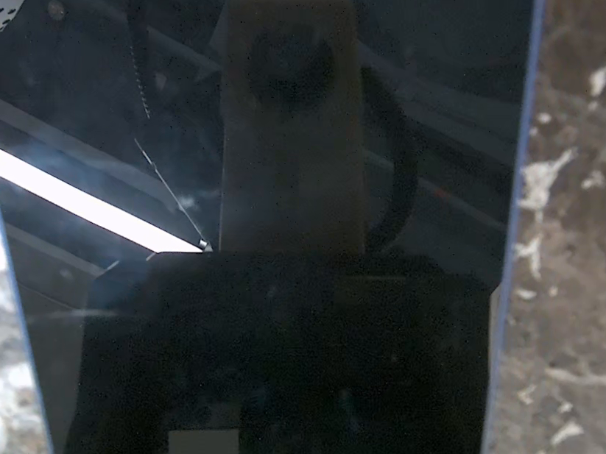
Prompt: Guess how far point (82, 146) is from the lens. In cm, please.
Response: 7.2 centimetres

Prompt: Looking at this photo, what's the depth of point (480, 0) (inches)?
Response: 2.8 inches

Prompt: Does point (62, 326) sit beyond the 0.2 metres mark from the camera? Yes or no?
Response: no

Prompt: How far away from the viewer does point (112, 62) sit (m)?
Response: 0.070 metres

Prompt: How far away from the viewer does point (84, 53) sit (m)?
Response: 0.069 metres

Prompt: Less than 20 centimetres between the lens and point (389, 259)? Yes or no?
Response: yes

